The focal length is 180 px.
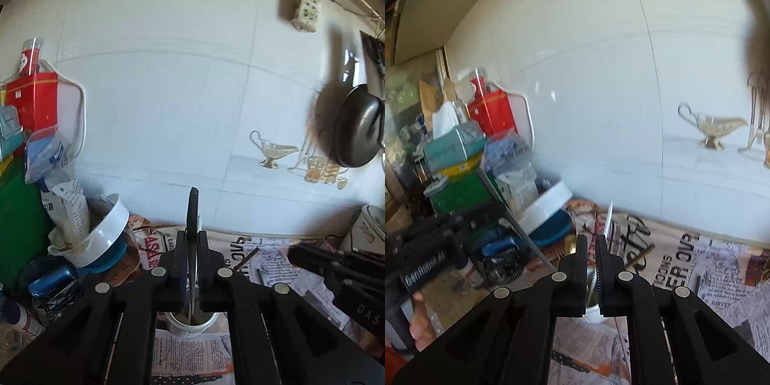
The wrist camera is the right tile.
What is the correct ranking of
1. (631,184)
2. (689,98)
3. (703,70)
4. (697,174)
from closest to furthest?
(703,70), (689,98), (697,174), (631,184)

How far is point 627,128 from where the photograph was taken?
34.1cm

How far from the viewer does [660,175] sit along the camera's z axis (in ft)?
1.168

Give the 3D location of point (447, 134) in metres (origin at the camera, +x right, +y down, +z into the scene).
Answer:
(-0.360, -0.160, 0.389)

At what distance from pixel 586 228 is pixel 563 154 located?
219mm

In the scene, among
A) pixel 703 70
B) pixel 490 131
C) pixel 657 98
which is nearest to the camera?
pixel 703 70

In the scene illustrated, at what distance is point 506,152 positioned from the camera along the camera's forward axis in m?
0.421

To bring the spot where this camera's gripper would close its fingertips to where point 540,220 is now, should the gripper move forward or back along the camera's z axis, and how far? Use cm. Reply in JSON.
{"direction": "forward", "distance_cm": 26.6}

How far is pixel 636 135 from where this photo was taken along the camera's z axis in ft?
1.113

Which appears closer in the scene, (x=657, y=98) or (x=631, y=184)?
(x=657, y=98)

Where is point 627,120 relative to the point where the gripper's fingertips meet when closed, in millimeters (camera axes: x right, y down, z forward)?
(89, -181, 202)

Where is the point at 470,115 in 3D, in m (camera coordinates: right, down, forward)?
(-0.355, -0.252, 0.484)

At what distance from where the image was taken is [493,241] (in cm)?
46.3

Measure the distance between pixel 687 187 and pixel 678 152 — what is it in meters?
0.082

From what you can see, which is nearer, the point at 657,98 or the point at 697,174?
the point at 657,98

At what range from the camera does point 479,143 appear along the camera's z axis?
0.459 m

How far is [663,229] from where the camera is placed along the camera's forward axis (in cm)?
38.9

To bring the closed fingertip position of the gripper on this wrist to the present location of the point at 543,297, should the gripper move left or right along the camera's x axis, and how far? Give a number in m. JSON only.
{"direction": "left", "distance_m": 0.022}

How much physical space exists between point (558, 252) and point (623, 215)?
188 millimetres

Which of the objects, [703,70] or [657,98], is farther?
[657,98]

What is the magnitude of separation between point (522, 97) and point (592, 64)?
0.758ft

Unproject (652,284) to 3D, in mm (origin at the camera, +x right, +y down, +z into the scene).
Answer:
(159, 197, 334)

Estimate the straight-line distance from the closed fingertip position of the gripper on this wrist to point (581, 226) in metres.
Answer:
0.390

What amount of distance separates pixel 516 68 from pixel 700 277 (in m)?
0.685

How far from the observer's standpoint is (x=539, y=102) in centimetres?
42.2

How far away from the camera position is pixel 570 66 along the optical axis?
1.055 ft

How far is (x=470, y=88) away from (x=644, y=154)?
0.690 metres
